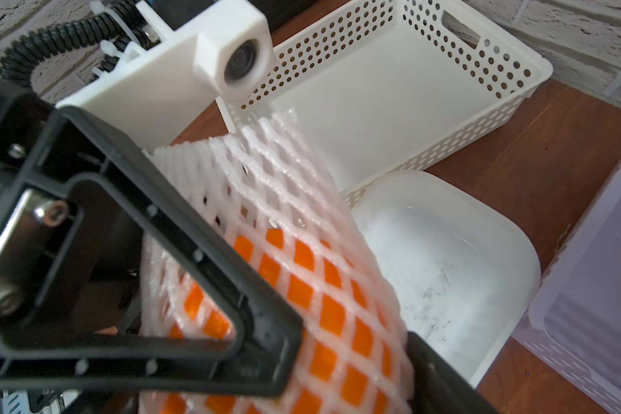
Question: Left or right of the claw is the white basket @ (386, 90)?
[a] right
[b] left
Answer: [a] right

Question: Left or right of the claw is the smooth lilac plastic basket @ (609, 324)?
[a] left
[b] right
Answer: [b] right

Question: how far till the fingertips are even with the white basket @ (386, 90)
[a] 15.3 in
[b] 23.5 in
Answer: [a] 15.3 in

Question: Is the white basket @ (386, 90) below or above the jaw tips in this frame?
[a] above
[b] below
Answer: [a] above

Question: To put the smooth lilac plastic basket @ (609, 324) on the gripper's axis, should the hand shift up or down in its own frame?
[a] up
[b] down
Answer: [b] down

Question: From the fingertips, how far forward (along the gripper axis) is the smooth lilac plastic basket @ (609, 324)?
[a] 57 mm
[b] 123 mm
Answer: [b] 123 mm

